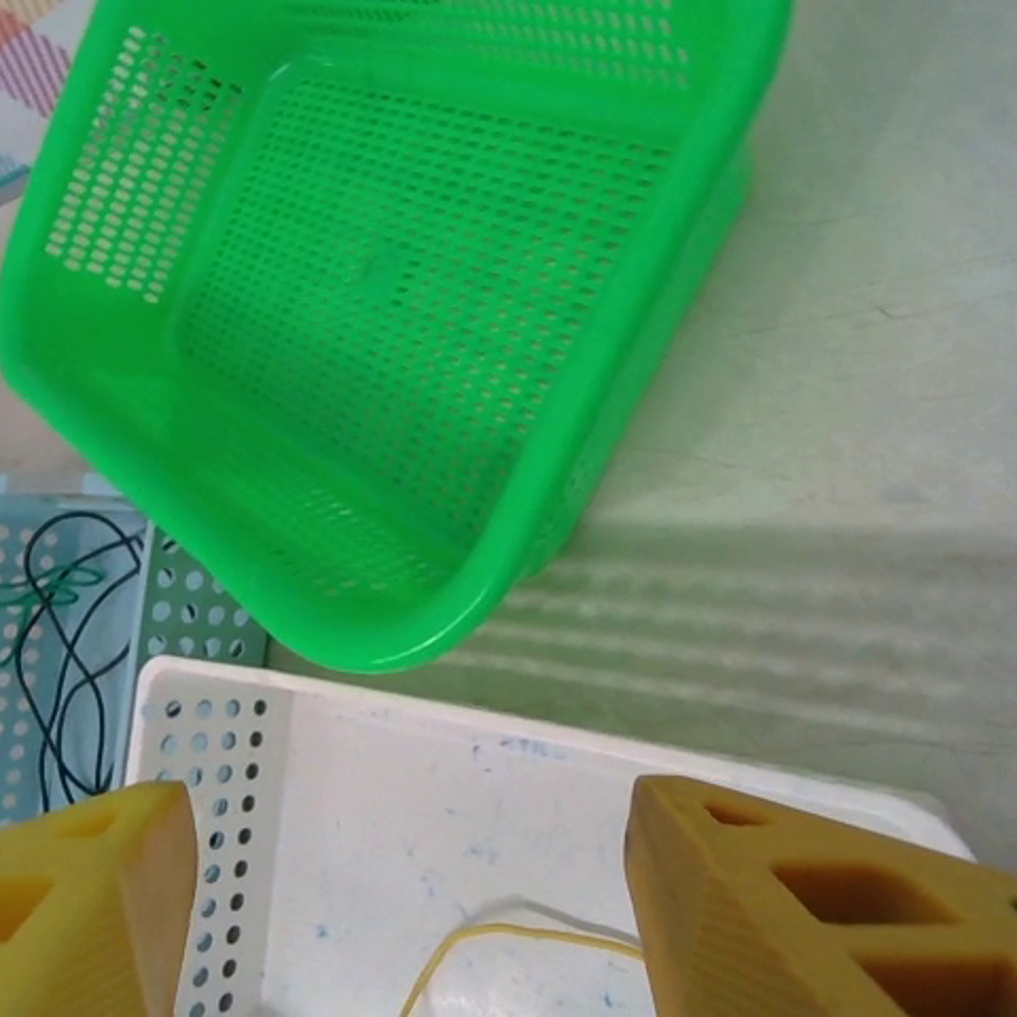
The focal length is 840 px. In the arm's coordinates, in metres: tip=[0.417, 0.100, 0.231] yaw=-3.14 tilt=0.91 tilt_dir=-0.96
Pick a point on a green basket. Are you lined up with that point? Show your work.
Green basket: pixel (354, 265)
Spot straight below the gripper: (811, 753)
Error right in the image ≈ -0.184 m
Error up in the image ≈ 0.234 m
Image right, in the arm's axes = (cos(yaw), sin(yaw)) = (cos(-3.14), sin(-3.14)) = (-1.000, -0.002)
Image up, in the arm's axes = (-sin(yaw), cos(yaw)) = (0.002, -1.000)
Move = error right × image right + error up × image up = -0.184 × (-1.000, -0.002) + 0.234 × (0.002, -1.000) = (0.184, -0.234) m
Goal = tip + move = (0.417, 0.100) + (0.184, -0.234) = (0.601, -0.134) m
Distance to move = √(0.184² + (-0.234)²) = 0.298 m
Lined up (within 0.02 m)? 0.298 ≥ 0.02, so no
